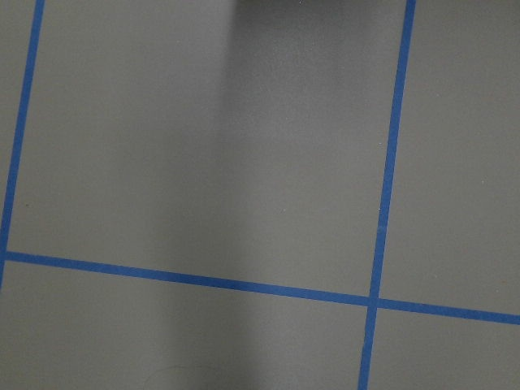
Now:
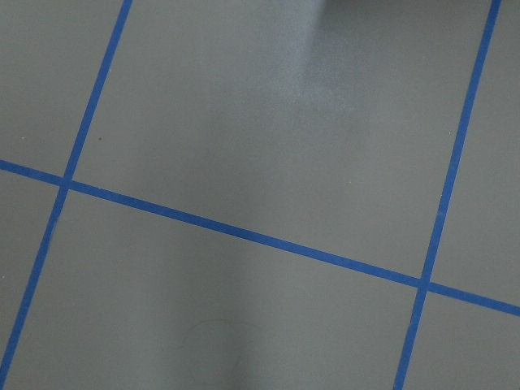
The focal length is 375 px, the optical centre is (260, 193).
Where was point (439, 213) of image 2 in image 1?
[380, 227]
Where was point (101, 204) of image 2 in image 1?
[40, 270]
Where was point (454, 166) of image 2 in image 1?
[389, 177]
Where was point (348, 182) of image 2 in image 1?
[284, 210]
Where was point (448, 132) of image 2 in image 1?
[379, 143]
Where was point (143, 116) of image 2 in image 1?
[66, 175]
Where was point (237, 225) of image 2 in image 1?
[178, 271]
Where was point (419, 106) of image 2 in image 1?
[345, 121]
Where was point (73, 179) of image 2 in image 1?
[7, 249]
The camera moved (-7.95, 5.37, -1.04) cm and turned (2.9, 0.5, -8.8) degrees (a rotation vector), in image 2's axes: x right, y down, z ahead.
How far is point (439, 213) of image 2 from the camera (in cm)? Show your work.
In image 1: (380, 227)
Lens distortion: small
With the camera's turn undone = (380, 227) rotated by (-2.9, -0.5, 8.8) degrees = (369, 264)
Parallax in x = 369 − 439 = -70 px
Pixels from centre = 369 − 260 = 109 px
Depth = (focal length × move right − pixels from centre × move ahead) ÷ parallax = (375 × (-7.95) − 109 × (-1.04)) ÷ (-70) = (-2981.25 − (-113.36)) ÷ (-70) = -2867.89 ÷ (-70) = 41.0 cm
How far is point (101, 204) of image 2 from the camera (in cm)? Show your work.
In image 1: (40, 270)
Lens distortion: small
With the camera's turn undone = (40, 270) rotated by (-2.9, -0.5, 8.8) degrees = (23, 255)
Parallax in x = 23 − 101 = -78 px
Pixels from centre = 23 − 260 = -237 px
Depth = (focal length × move right − pixels from centre × move ahead) ÷ parallax = (375 × (-7.95) − (-237) × (-1.04)) ÷ (-78) = (-2981.25 − 246.48) ÷ (-78) = -3227.73 ÷ (-78) = 41.4 cm
